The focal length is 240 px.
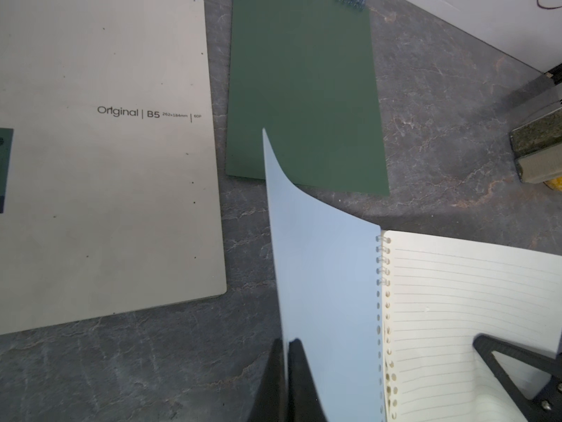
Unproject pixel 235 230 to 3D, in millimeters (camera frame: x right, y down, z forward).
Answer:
(-39, 16, 206)

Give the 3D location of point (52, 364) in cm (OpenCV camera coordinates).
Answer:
(-14.0, 8.8, 14.9)

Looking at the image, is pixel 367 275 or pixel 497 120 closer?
pixel 367 275

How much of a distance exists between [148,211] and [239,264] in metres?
0.08

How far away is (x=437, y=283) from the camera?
0.25 metres

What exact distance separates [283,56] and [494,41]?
53.6cm

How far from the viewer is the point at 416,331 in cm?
23.4

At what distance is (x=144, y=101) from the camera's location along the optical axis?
19.8cm

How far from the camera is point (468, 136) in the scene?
36.1cm

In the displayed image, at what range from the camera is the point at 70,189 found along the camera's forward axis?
16.7 cm

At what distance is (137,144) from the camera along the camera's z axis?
0.620ft

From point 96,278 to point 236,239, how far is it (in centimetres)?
9.7

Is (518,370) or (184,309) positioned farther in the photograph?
(518,370)

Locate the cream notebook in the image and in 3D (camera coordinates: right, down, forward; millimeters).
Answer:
[80,164], at (-142, -31, 173)

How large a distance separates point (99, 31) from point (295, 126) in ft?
0.59

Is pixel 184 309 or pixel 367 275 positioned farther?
pixel 367 275

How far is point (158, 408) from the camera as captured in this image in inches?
6.33

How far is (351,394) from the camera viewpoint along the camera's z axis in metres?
0.19
